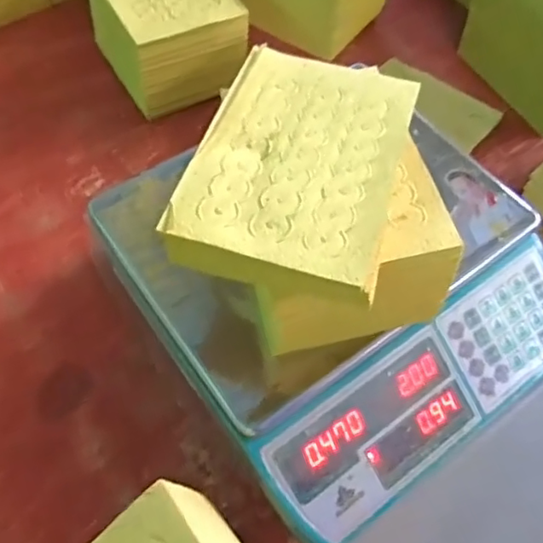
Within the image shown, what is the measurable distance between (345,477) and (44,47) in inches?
23.98

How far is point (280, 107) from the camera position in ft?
1.200

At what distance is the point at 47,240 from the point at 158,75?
0.198 m

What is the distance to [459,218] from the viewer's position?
0.468 metres

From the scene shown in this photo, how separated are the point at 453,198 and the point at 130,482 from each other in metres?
0.342

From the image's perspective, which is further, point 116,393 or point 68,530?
point 116,393

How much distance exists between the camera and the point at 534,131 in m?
0.652

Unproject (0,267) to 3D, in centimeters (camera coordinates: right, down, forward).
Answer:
(-25.5, -0.5, 54.2)

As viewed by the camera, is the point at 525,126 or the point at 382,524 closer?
the point at 525,126

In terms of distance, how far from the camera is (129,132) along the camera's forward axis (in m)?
0.629

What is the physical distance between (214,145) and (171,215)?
0.056 m

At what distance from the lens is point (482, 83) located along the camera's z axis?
26.61 inches

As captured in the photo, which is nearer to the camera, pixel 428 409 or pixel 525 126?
pixel 428 409

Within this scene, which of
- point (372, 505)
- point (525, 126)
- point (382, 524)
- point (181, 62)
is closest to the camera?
point (372, 505)

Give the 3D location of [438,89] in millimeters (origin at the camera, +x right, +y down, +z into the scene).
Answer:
(199, -217, 677)

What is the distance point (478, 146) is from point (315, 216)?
370 mm

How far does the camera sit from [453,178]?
19.04 inches

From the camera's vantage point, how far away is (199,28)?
0.562 metres

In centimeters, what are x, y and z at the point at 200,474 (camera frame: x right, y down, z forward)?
(-5.6, 16.0, 46.8)

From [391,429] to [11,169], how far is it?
462 mm

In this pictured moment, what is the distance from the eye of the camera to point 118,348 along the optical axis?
504 mm

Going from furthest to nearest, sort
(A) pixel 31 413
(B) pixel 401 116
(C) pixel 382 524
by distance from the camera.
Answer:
(C) pixel 382 524 → (A) pixel 31 413 → (B) pixel 401 116

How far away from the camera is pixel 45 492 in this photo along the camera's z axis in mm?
449
